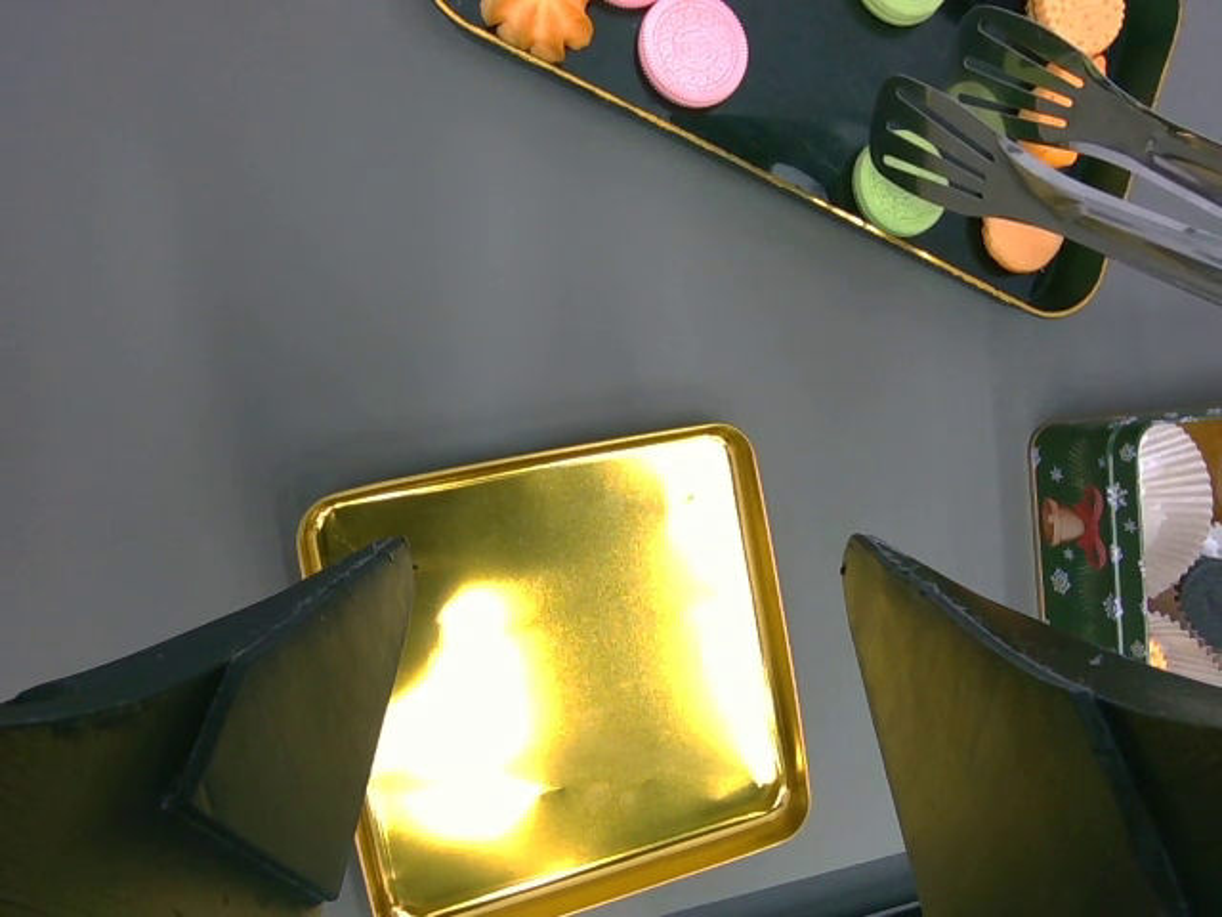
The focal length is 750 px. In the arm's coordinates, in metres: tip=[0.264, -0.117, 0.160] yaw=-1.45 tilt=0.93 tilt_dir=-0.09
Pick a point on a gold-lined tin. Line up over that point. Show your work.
Gold-lined tin: pixel (592, 734)
Where the gripper would land: (529, 521)
Offset right in the image ≈ 0.026 m
Offset up in the image ≈ -0.086 m
Image right, in the arm's axes = (cos(yaw), sin(yaw)) = (cos(-1.45), sin(-1.45)) = (0.121, -0.993)
Image up, in the arm's axes = (-sin(yaw), cos(yaw)) = (0.993, 0.121)
Move = offset right · image right + offset up · image up = 0.026 · (0.121, -0.993) + (-0.086) · (0.993, 0.121) = (-0.082, -0.036) m
New position = tip + move = (0.264, -0.117) + (-0.082, -0.036) = (0.182, -0.153) m
Length of the move = √((-0.082)² + (-0.036)²) = 0.090 m
Lined up before the move (within 0.02 m)? 0.090 ≥ 0.02, so no
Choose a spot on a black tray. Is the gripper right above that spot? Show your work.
Black tray: pixel (799, 109)
Where the gripper would land: (529, 521)
Offset right in the image ≈ 0.110 m
Offset up in the image ≈ 0.171 m
Image right, in the arm's axes = (cos(yaw), sin(yaw)) = (cos(-1.45), sin(-1.45)) = (0.121, -0.993)
Image up, in the arm's axes = (-sin(yaw), cos(yaw)) = (0.993, 0.121)
Move = offset right · image right + offset up · image up = 0.110 · (0.121, -0.993) + 0.171 · (0.993, 0.121) = (0.183, -0.089) m
New position = tip + move = (0.264, -0.117) + (0.183, -0.089) = (0.447, -0.206) m
Length of the move = √(0.183² + (-0.089)²) = 0.203 m
Lined up (within 0.02 m)? 0.203 ≥ 0.02, so no
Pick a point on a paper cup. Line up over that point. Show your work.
Paper cup: pixel (1173, 476)
Where the gripper would land: (529, 521)
Offset right in the image ≈ 0.289 m
Offset up in the image ≈ 0.017 m
Image right, in the arm's axes = (cos(yaw), sin(yaw)) = (cos(-1.45), sin(-1.45)) = (0.121, -0.993)
Image up, in the arm's axes = (-sin(yaw), cos(yaw)) = (0.993, 0.121)
Move = offset right · image right + offset up · image up = 0.289 · (0.121, -0.993) + 0.017 · (0.993, 0.121) = (0.052, -0.285) m
New position = tip + move = (0.264, -0.117) + (0.052, -0.285) = (0.316, -0.402) m
Length of the move = √(0.052² + (-0.285)²) = 0.290 m
Lined up before the move (within 0.02 m)? 0.290 ≥ 0.02, so no
